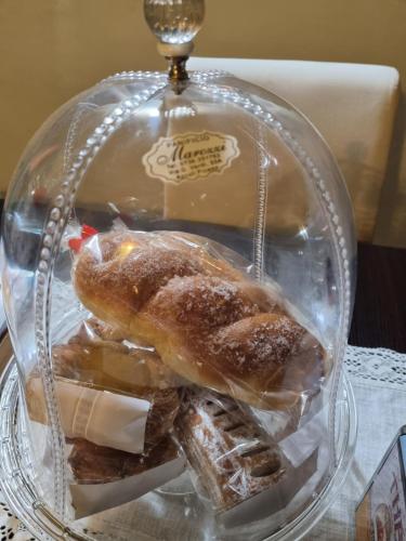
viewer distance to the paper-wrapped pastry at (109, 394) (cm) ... 48.8
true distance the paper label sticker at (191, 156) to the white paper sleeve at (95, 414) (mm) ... 160
